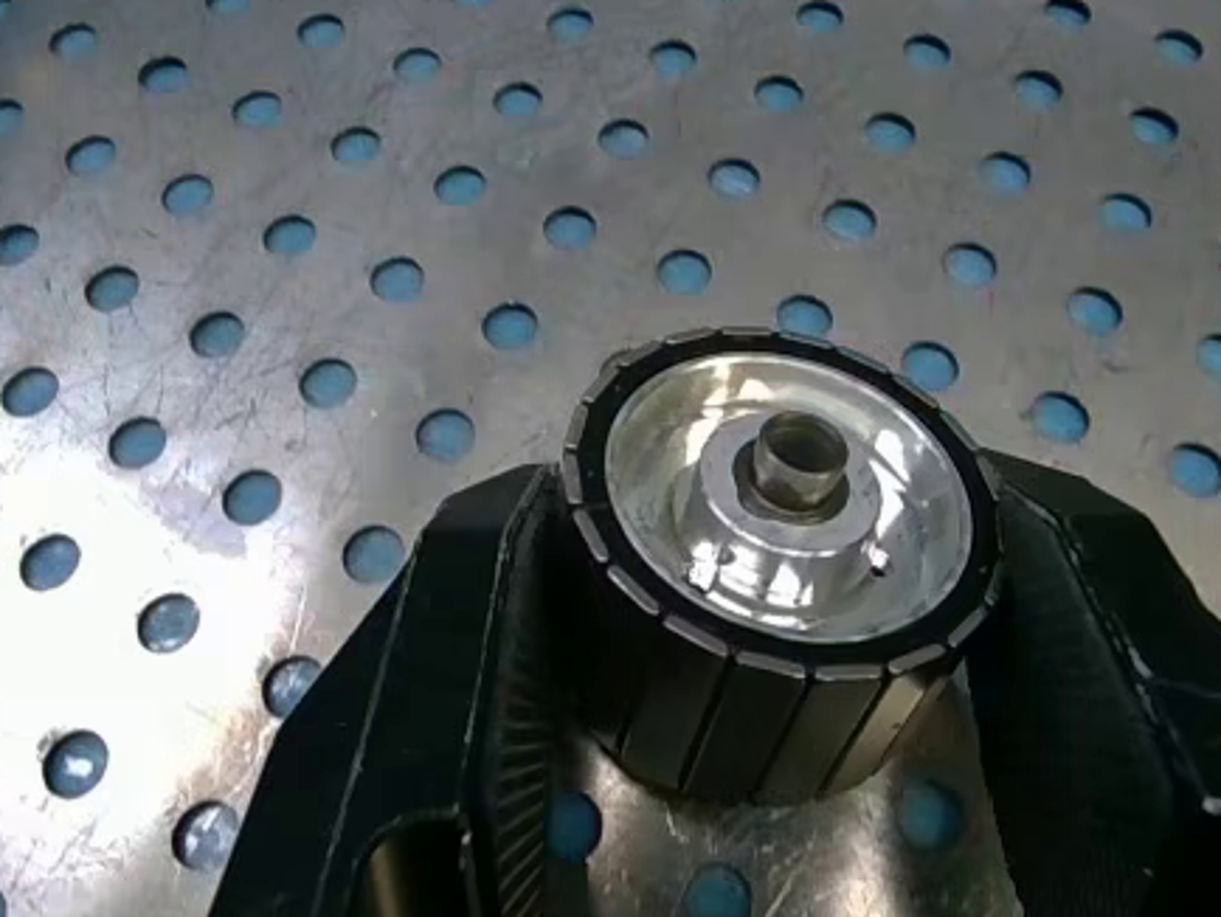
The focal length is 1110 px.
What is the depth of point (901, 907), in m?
0.099
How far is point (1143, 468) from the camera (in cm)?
12.1
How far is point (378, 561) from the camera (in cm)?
11.6
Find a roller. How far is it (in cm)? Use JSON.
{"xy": [777, 555], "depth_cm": 8.5}
